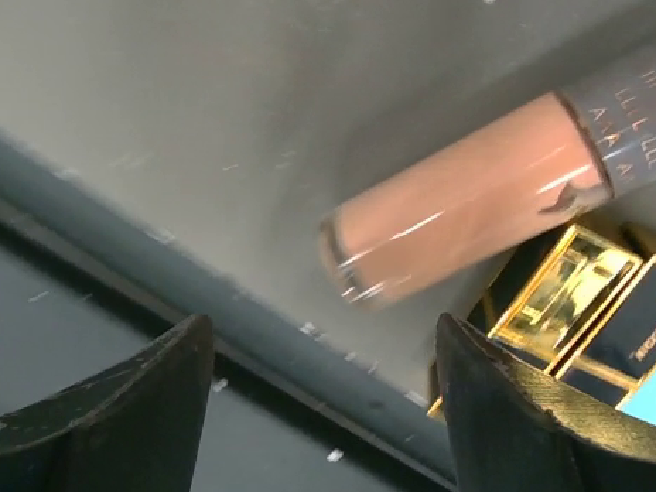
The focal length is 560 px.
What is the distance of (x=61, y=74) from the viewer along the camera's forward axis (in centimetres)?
16.2

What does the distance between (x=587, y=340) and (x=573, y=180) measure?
5.0cm

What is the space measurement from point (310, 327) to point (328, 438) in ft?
0.185

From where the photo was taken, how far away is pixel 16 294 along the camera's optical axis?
20.0cm

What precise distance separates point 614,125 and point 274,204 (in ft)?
0.314

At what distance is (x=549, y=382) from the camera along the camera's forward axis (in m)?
0.097

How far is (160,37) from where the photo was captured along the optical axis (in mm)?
154

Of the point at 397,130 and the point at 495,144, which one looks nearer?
the point at 495,144

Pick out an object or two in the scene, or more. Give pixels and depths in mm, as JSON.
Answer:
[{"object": "peach-beige tube", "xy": [465, 198], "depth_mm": 133}]

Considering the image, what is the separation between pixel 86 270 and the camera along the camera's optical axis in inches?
8.02

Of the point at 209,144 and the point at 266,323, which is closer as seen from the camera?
the point at 209,144

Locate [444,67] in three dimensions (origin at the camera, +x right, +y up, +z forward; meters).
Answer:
(0.031, 0.048, 0.148)

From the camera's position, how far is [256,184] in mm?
170

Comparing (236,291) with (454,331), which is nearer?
(454,331)

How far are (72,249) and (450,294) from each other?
5.33 inches

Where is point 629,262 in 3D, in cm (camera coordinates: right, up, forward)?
(7.9, -0.4, 14.2)

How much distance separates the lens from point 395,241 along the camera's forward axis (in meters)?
0.141

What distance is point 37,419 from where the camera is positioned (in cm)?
7.9
